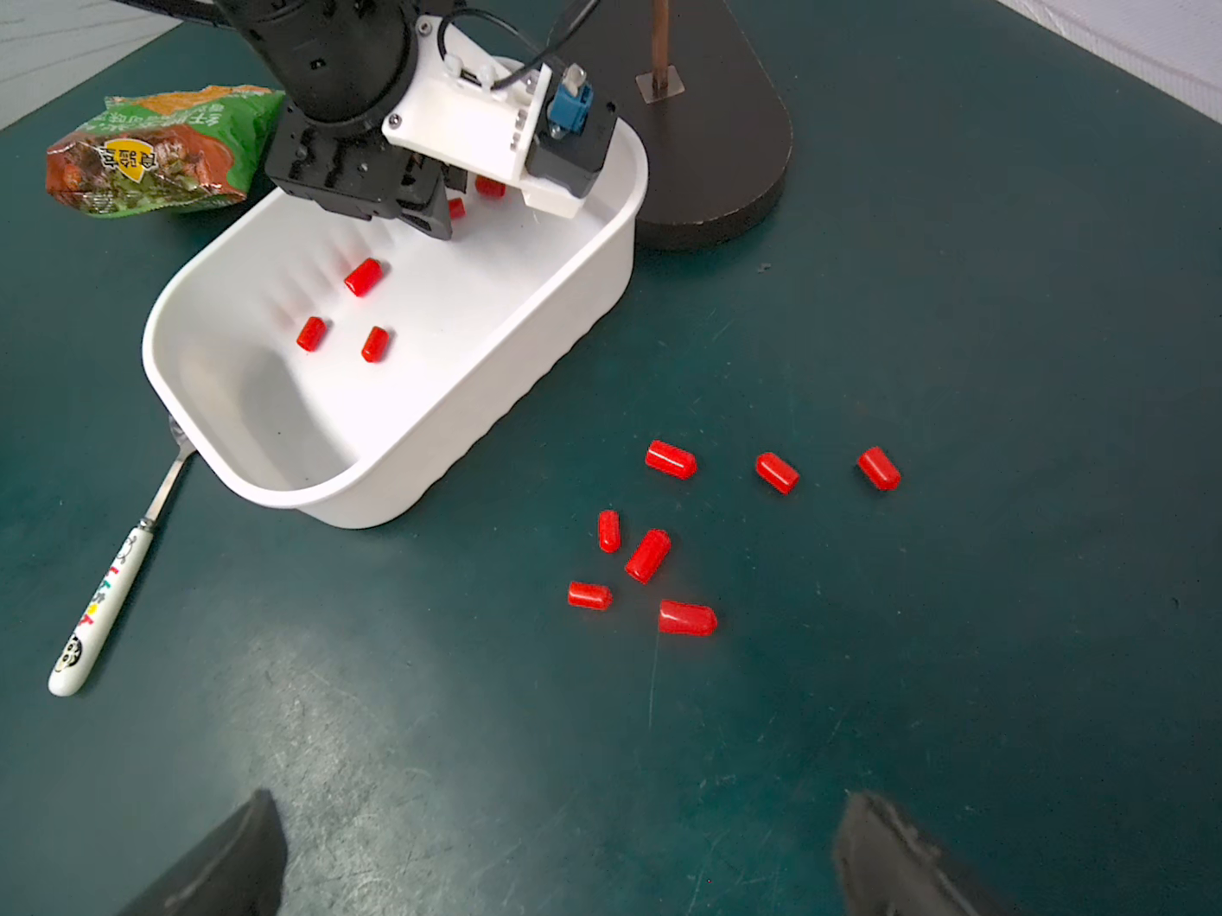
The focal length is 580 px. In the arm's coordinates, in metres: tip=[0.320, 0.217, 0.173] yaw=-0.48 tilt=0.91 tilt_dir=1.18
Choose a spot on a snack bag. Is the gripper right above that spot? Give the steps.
Snack bag: pixel (171, 149)
Spot straight below the gripper: (597, 819)
Gap right in the picture ≈ -0.248 m
Gap up in the picture ≈ 0.341 m
Picture right, in the arm's axes = (cos(yaw), sin(yaw)) = (cos(-0.48), sin(-0.48)) = (0.887, -0.462)
Picture up, in the arm's axes = (-sin(yaw), cos(yaw)) = (0.462, 0.887)
Move = gap right · picture right + gap up · picture up = -0.248 · (0.887, -0.462) + 0.341 · (0.462, 0.887) = (-0.062, 0.417) m
New position = tip + move = (0.320, 0.217) + (-0.062, 0.417) = (0.258, 0.634) m
Distance to move = √((-0.062)² + 0.417²) = 0.422 m
Lined up (within 0.02 m)? 0.422 ≥ 0.02, so no
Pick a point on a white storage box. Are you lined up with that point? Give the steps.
White storage box: pixel (327, 434)
Spot straight below the gripper: (597, 819)
Gap right in the picture ≈ -0.149 m
Gap up in the picture ≈ 0.182 m
Picture right, in the arm's axes = (cos(yaw), sin(yaw)) = (cos(-0.48), sin(-0.48)) = (0.887, -0.462)
Picture up, in the arm's axes = (-sin(yaw), cos(yaw)) = (0.462, 0.887)
Move = gap right · picture right + gap up · picture up = -0.149 · (0.887, -0.462) + 0.182 · (0.462, 0.887) = (-0.048, 0.230) m
New position = tip + move = (0.320, 0.217) + (-0.048, 0.230) = (0.272, 0.447) m
Distance to move = √((-0.048)² + 0.230²) = 0.235 m
Lined up (within 0.02 m)? 0.235 ≥ 0.02, so no
